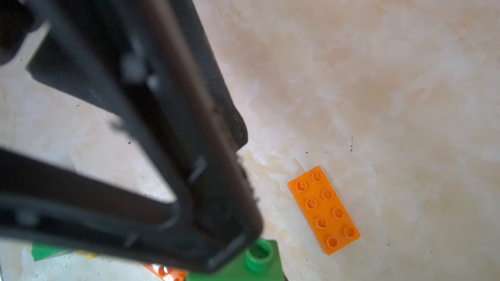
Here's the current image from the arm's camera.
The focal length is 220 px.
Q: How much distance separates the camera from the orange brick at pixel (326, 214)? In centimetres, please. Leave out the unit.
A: 19.0
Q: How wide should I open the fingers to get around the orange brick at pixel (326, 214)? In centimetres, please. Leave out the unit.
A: 3.2
